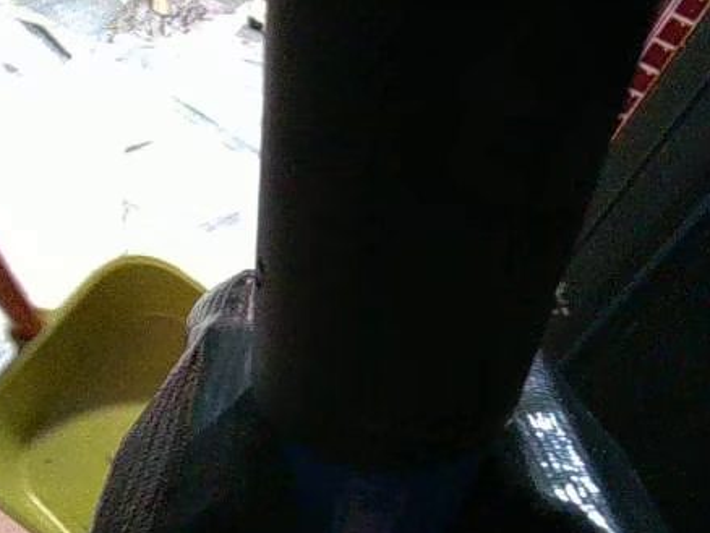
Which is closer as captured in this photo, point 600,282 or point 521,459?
point 521,459

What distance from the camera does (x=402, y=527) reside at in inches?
2.46

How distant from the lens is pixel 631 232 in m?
0.65

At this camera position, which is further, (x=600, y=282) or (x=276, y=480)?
(x=600, y=282)

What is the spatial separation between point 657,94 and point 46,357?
56.7 cm

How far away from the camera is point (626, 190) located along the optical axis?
617 millimetres

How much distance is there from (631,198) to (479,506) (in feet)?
2.02

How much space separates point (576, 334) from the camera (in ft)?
2.39

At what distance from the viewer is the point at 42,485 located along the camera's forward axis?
550 mm

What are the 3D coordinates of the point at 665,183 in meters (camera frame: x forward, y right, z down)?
(0.612, 0.276, -0.074)

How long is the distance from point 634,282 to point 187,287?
1.455 feet

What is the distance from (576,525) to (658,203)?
629 millimetres

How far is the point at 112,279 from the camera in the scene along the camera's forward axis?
1.910ft

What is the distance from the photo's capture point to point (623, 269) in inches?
26.51

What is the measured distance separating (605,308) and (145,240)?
87.0 cm

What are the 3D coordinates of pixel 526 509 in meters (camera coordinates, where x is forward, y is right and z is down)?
(0.058, 0.015, 0.021)

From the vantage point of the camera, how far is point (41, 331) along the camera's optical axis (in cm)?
54.9

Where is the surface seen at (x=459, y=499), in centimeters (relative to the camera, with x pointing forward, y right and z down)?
(6.3, 1.0, 2.2)

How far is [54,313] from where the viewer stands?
559 millimetres

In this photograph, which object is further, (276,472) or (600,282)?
(600,282)

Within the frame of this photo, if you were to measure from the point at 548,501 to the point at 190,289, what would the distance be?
1.922 ft
